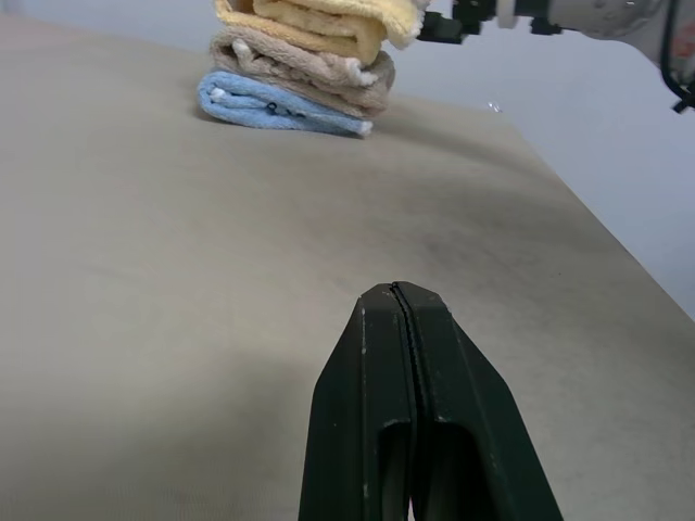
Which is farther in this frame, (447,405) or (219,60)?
(219,60)

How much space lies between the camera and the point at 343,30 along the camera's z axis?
1.157ft

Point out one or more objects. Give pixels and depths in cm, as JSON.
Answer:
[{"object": "towel", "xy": [325, 17], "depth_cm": 35.2}]

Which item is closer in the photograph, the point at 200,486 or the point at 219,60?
the point at 200,486

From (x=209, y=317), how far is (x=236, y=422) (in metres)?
0.053

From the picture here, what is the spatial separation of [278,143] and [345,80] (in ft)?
0.262

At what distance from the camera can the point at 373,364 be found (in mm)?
67

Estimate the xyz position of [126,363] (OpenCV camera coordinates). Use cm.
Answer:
(-7.6, 3.4, 14.9)

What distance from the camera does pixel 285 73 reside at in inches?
14.87

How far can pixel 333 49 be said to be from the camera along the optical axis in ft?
1.191

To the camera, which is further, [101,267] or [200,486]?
[101,267]

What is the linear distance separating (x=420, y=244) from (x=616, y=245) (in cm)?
16.4

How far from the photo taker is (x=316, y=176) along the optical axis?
32.7cm

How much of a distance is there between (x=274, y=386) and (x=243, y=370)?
0.52 inches

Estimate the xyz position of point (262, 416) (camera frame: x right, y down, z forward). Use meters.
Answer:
(-0.027, 0.050, 0.140)

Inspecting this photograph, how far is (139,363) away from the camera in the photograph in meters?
0.150

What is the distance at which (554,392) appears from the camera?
17.8 centimetres

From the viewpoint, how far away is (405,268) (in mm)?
238
